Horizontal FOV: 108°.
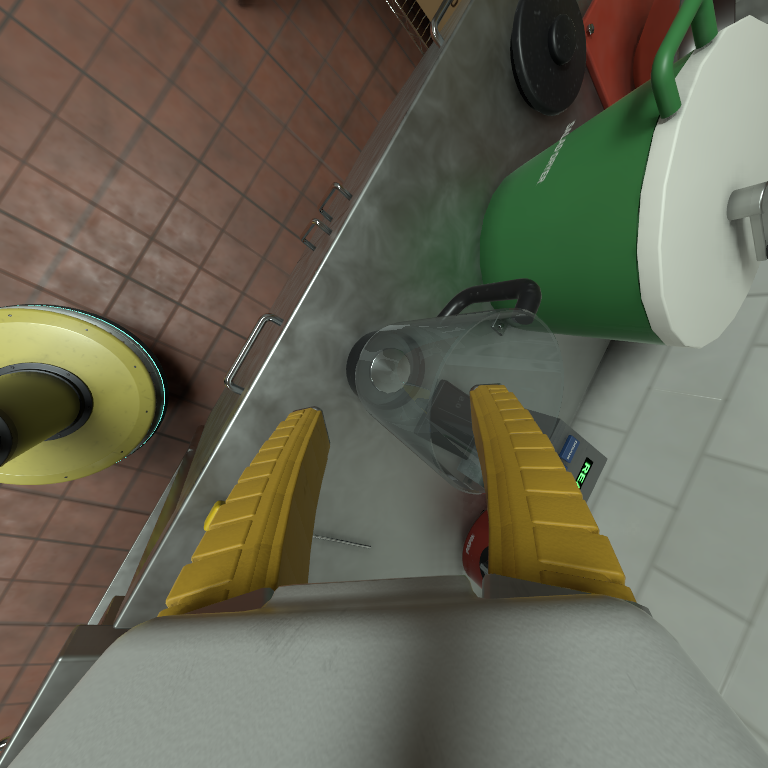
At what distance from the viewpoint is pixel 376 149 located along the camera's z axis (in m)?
0.634

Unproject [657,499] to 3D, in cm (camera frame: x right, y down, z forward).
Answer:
(45.9, 19.4, 46.9)

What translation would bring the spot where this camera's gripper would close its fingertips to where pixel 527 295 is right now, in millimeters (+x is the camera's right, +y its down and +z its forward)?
(110, -94, 62)

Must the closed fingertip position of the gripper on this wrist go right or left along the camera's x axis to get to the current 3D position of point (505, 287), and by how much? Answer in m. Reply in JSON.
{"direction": "right", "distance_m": 0.103}

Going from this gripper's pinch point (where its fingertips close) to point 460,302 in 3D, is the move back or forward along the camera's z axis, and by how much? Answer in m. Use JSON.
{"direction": "forward", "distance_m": 0.139}

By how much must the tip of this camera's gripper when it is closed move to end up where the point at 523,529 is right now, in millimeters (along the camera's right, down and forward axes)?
(24, 12, -103)

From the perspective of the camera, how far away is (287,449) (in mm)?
120

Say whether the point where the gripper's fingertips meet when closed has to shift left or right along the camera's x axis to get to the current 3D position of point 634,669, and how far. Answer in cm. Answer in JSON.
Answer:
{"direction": "right", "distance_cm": 2.1}

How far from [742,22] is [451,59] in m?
0.265

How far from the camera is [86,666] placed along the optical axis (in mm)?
293

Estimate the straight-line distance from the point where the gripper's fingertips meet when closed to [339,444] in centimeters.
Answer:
23.0

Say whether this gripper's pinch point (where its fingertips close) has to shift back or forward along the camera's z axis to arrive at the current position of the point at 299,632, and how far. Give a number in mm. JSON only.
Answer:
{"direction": "back", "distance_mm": 126}

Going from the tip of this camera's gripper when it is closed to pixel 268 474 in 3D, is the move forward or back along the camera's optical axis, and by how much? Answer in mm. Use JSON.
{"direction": "back", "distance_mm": 64}

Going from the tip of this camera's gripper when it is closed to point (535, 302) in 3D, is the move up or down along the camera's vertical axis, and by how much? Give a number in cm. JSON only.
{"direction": "up", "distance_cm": 8.7}

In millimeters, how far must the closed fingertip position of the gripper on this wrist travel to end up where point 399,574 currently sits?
431

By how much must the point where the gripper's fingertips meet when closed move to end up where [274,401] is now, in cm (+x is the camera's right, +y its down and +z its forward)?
(-13.7, -0.1, 16.2)

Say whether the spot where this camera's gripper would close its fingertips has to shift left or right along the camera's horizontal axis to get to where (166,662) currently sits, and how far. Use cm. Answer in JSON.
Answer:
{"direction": "left", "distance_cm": 3.8}

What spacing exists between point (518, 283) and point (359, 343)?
0.186 metres

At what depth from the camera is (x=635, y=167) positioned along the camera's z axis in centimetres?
24.3
